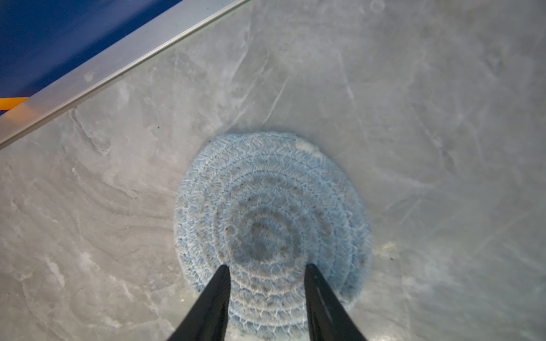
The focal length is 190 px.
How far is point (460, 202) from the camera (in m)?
0.088
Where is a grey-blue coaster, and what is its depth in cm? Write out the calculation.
Location: (270, 212)
Opposite edges: (175, 240), (369, 228)
Size in the image = sqrt((369 - 175)^2 + (240 - 228)^2) = 194 px
True size ≈ 10.9 cm
Distance = focal length * true size / size in the image = 190 * 10.9 / 194 = 10.7 cm
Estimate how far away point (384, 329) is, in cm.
9.5
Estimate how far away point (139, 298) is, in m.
0.125
